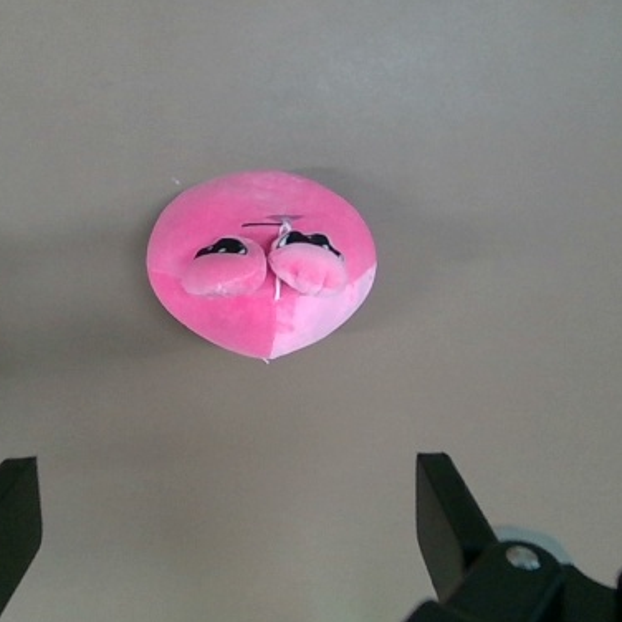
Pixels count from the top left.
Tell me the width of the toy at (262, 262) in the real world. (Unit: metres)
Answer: 0.175
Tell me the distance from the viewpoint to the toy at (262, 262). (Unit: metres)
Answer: 0.436
